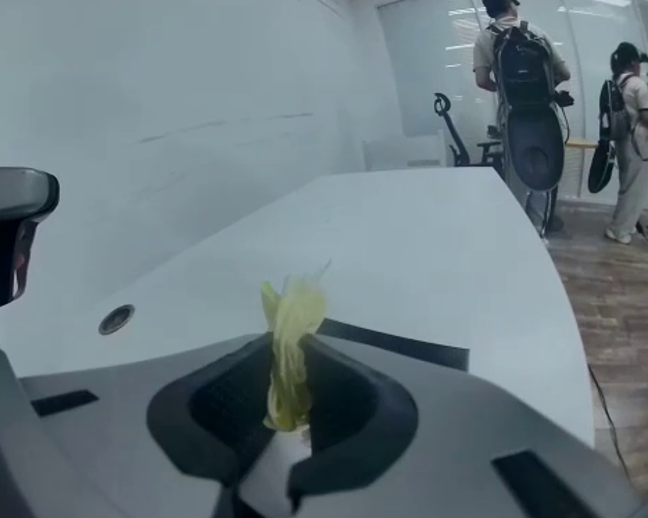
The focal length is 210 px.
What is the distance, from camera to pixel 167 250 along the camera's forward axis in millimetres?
558

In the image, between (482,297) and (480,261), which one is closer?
(482,297)

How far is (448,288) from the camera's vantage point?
19.8 cm

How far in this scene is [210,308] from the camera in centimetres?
22.8

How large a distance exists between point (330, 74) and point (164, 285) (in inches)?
64.75

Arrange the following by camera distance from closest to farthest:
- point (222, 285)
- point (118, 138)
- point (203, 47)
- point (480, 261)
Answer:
1. point (480, 261)
2. point (222, 285)
3. point (118, 138)
4. point (203, 47)

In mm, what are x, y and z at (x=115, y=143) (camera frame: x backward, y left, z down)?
(-358, 578, -309)

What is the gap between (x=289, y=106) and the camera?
0.895 m

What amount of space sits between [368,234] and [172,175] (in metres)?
0.624

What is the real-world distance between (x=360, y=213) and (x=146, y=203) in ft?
1.990

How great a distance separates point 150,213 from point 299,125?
0.857 meters

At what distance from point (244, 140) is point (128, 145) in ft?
1.465

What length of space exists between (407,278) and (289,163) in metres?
0.929

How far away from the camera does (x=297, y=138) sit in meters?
0.981

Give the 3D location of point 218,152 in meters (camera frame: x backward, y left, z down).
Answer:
(-0.642, 0.383, -0.389)

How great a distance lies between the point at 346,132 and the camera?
4.599 feet

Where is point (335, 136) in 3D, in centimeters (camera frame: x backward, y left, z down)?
(-128.1, -9.4, -82.3)

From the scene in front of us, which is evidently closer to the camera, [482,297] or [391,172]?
[482,297]

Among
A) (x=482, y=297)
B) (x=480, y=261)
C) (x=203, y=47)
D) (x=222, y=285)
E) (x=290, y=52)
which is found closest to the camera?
(x=482, y=297)

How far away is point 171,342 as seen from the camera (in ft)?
0.615

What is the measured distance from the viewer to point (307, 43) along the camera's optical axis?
2.996ft

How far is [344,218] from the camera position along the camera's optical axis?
38.6 cm
